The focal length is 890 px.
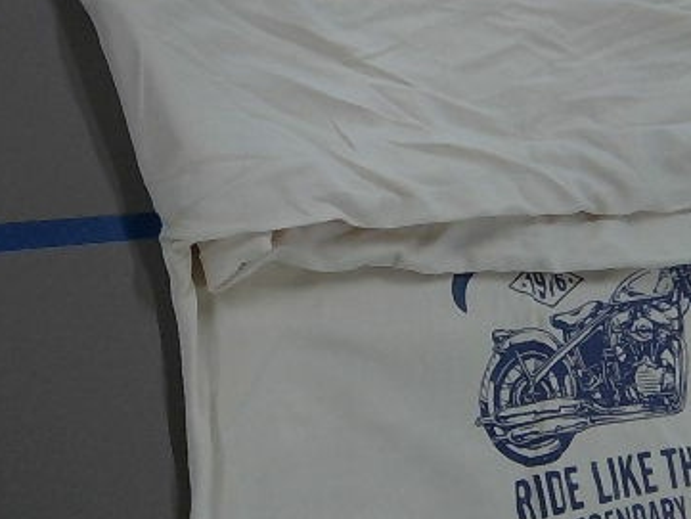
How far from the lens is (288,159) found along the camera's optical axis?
350mm

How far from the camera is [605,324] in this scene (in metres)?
0.407

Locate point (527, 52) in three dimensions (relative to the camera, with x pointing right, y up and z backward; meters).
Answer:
(0.086, 0.098, -0.423)

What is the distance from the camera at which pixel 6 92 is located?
1.028 ft

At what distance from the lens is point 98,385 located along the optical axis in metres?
0.307

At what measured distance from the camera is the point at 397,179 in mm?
365

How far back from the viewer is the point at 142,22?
33.5 cm

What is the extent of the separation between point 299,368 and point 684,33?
0.931 feet

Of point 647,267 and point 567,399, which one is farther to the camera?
point 647,267

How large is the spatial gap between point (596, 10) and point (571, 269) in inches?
5.50

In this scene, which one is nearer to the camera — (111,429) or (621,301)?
(111,429)

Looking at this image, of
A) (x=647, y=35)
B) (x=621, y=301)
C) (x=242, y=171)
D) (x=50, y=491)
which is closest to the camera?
(x=50, y=491)

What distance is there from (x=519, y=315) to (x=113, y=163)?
18.1 centimetres

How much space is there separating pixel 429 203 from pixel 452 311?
0.045 meters

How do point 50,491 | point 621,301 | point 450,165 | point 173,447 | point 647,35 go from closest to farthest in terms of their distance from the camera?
1. point 50,491
2. point 173,447
3. point 450,165
4. point 621,301
5. point 647,35

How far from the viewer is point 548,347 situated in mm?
391

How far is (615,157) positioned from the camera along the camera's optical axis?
0.426 metres

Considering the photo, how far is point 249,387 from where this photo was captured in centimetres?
33.0

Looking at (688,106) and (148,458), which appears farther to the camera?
(688,106)

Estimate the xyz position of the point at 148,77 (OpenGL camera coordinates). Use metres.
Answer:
(-0.075, 0.069, -0.331)

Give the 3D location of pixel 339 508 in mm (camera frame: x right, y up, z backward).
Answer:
(-2, -91, -335)

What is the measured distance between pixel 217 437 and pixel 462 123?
0.176 metres

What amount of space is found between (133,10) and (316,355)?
0.150 m
